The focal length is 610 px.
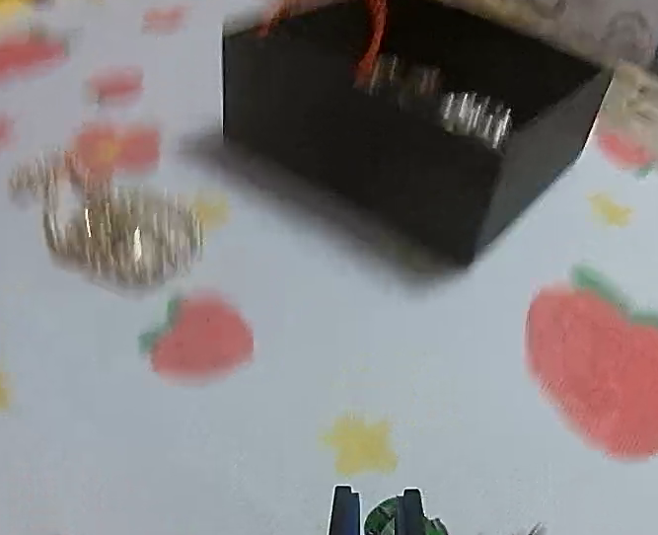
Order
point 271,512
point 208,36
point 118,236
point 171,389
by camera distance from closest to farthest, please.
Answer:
point 271,512
point 171,389
point 118,236
point 208,36

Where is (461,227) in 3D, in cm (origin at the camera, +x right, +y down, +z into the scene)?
(4.6, -1.4, 20.9)

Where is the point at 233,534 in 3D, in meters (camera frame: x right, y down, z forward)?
(-0.025, 0.066, 0.142)

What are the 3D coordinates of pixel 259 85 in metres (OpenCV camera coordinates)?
(-0.028, -0.073, 0.236)

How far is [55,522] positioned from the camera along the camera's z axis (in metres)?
0.14

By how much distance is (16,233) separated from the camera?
0.713ft

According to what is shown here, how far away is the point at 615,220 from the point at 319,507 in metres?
0.19

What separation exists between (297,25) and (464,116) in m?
0.09

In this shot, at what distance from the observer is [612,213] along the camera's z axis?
0.26 meters

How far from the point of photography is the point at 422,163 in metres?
0.20

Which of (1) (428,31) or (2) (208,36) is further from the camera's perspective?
(2) (208,36)

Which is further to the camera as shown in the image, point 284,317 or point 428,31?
point 428,31

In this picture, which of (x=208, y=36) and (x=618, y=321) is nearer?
(x=618, y=321)

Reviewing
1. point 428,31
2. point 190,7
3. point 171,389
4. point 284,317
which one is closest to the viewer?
point 171,389

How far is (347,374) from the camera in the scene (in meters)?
0.18

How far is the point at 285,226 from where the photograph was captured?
23.0 cm

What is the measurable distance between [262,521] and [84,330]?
0.09 m

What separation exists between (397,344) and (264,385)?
45 millimetres

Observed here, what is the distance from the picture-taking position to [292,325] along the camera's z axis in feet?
0.64

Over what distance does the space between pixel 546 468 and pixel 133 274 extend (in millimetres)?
149

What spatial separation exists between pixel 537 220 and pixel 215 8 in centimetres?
28.3

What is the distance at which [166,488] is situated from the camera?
149 mm

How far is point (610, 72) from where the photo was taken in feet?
0.83
